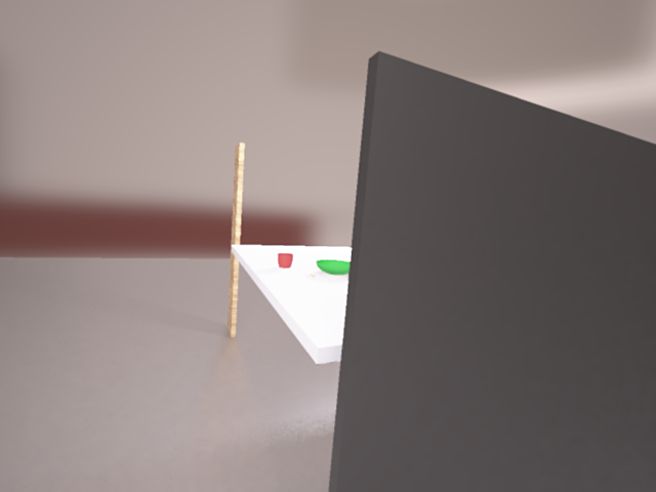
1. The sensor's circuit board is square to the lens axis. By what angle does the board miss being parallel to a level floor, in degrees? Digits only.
83
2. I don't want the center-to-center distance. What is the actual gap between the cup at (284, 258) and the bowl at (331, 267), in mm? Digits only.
76
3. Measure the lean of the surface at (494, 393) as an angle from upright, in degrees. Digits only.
0
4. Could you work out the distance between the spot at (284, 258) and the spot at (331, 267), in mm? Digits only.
162
